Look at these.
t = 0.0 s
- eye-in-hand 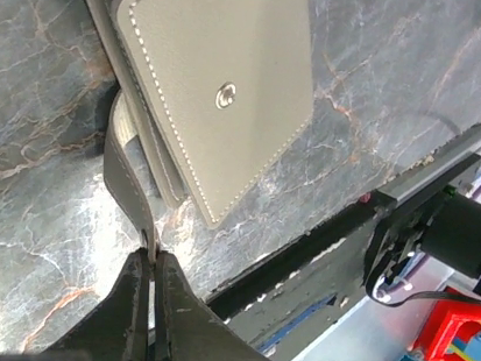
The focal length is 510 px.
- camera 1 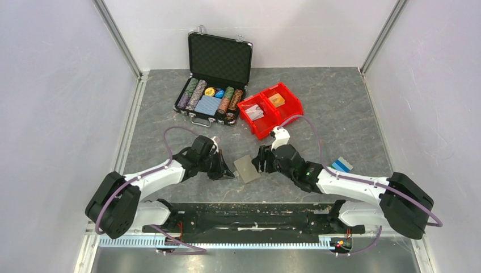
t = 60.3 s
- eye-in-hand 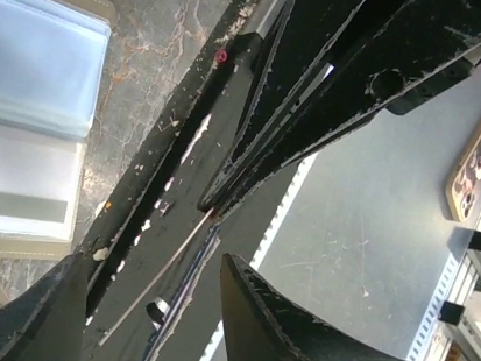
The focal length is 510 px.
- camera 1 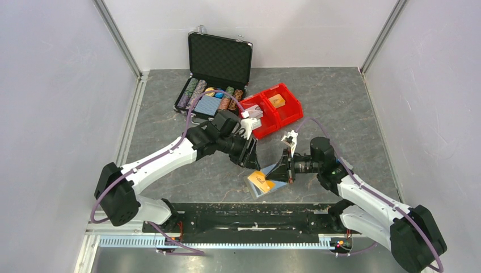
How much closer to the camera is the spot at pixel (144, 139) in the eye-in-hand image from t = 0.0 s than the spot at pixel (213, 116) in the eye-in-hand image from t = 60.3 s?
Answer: 214 millimeters
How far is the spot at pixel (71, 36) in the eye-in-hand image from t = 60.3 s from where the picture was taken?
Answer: approximately 276 millimeters
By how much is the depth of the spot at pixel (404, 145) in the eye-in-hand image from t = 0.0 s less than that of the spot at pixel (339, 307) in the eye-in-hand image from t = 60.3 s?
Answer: 153 millimeters
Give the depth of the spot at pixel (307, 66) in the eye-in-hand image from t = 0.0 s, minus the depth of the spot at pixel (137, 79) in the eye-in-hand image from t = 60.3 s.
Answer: -114 millimeters
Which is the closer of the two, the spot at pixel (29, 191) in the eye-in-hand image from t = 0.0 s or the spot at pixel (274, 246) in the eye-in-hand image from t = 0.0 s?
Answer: the spot at pixel (29, 191) in the eye-in-hand image from t = 0.0 s
